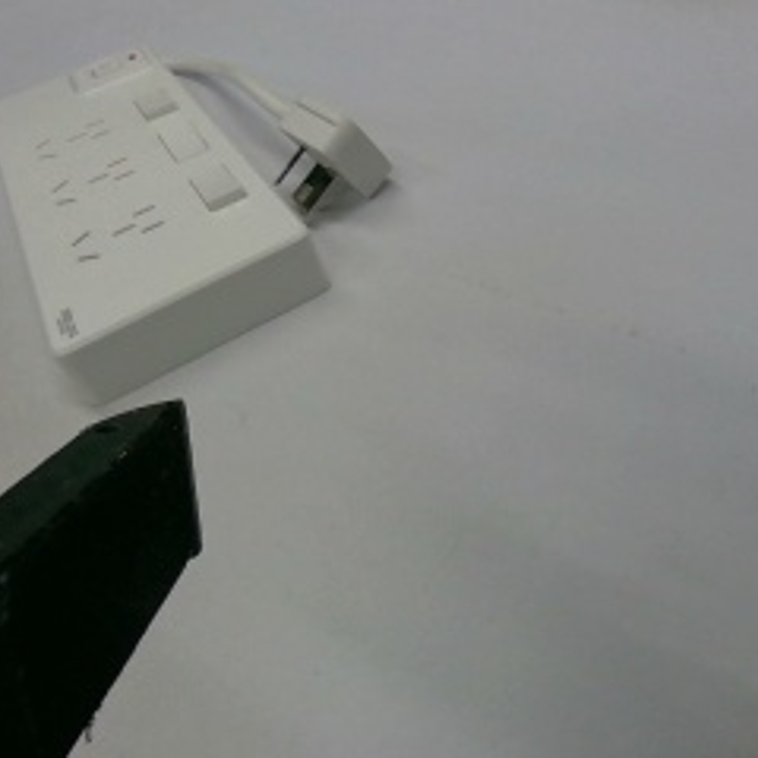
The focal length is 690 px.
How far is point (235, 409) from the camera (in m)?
0.21
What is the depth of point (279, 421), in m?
0.20
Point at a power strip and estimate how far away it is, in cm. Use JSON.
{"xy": [168, 251], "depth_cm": 22.5}
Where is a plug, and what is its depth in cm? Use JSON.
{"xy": [326, 134], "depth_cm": 24.3}
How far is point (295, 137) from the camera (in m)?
0.25
